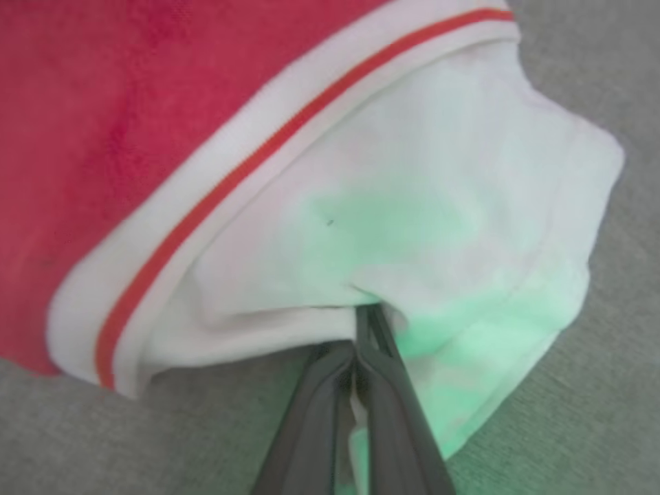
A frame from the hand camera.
distance from camera to pixel 240,437?
Answer: That's 90 mm.
please estimate depth for pixel 582,444
Answer: About 100 mm from the camera.
what is distance between pixel 240,437 and pixel 11,445
Answer: Around 56 mm, point to point.
Is pixel 570,424 more distant from the camera than 200 mm? Return a boolean.
Answer: False
Are the camera and pixel 633,289 separated by more than 50 mm? Return a boolean.
Answer: True
distance camera pixel 350,159
Answer: The camera is 86 mm from pixel 350,159.
